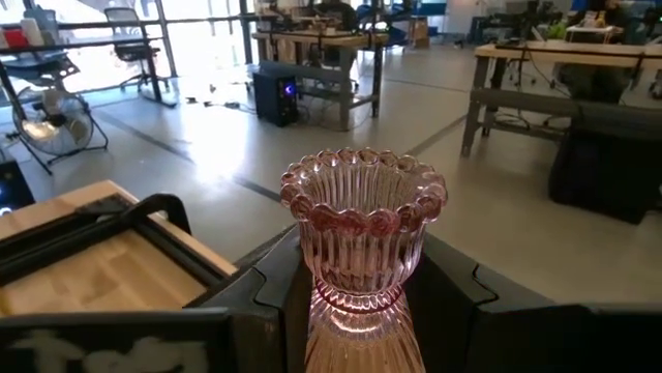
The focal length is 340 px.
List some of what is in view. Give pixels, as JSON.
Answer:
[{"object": "pink glass holder", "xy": [360, 238]}]

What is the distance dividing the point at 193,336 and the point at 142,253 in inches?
17.98

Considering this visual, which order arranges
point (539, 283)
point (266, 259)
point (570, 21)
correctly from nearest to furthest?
point (266, 259), point (539, 283), point (570, 21)

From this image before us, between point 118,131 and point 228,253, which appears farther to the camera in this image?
point 118,131

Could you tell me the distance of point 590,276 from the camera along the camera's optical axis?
1.527m

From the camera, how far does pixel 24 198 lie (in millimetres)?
1552

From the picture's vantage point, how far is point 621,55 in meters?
1.882

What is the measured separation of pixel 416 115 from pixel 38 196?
324.2cm

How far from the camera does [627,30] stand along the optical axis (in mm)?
2094

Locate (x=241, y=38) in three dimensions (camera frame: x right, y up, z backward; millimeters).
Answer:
(-1244, 2040, -4728)

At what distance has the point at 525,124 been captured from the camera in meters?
2.636

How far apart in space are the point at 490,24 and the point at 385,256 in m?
3.073

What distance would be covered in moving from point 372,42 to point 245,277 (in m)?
3.353

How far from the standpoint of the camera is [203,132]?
10.463ft

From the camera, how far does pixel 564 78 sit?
8.196 feet

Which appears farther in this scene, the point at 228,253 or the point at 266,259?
the point at 228,253

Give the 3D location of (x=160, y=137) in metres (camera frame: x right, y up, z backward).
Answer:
(-1.558, 0.421, -3.082)

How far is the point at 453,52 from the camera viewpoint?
561.2 cm
